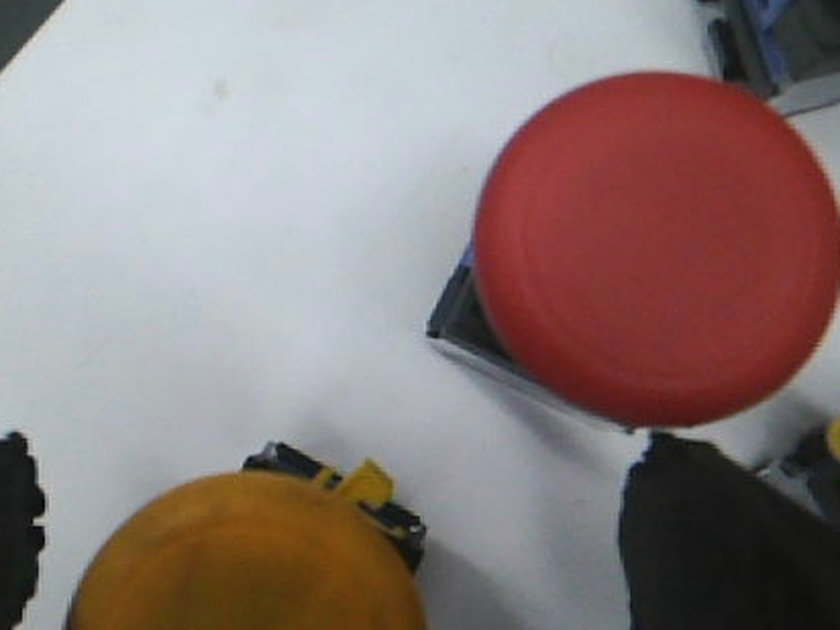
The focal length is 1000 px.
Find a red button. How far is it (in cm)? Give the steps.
Position in the image: (661, 233)
Edge pixels: (659, 74), (659, 425)
Size in pixels = 425 - 74 = 351 px
Physical size ≈ 3.7 cm
Depth = focal length * physical size / size in pixels = 1000 * 3.7 / 351 = 10.5 cm
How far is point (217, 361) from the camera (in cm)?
18.1
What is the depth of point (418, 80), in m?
0.187
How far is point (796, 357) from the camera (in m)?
0.103
